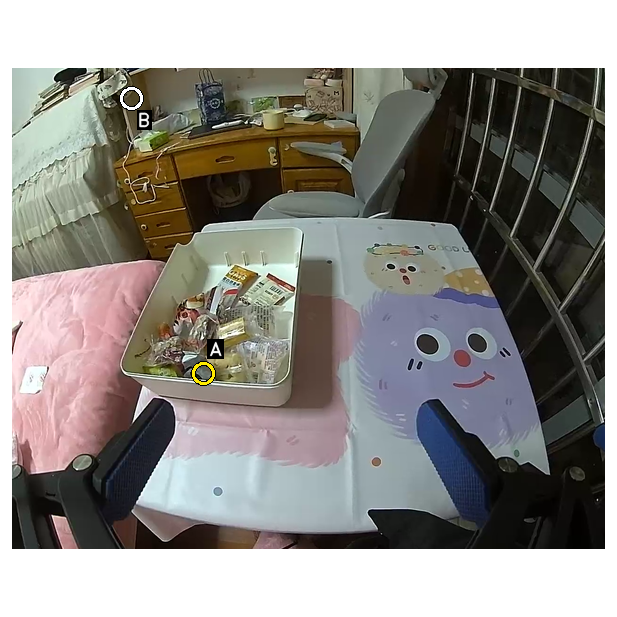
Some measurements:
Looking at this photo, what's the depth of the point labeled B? 104.6 cm.
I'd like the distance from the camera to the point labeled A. 34.4 cm.
